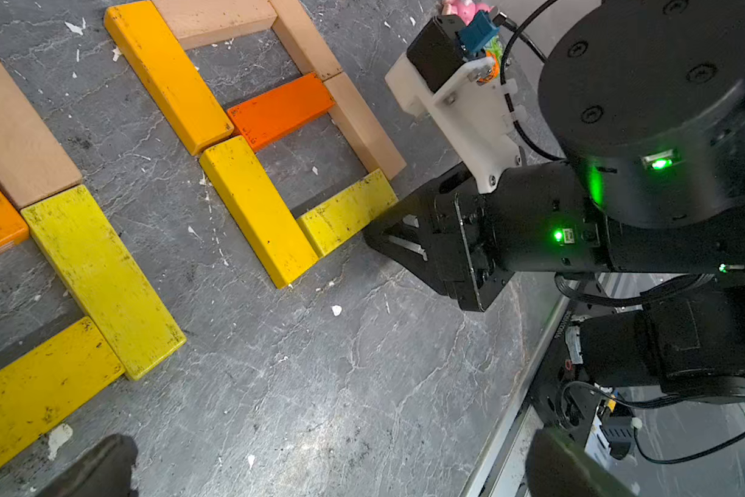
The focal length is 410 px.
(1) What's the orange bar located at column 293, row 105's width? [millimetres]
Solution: 32 millimetres.
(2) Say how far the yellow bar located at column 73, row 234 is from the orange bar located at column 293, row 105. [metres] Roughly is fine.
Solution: 0.16 metres.
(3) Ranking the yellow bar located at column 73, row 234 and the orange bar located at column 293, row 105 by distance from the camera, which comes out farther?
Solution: The orange bar.
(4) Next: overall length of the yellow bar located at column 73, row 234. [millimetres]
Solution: 88 millimetres.
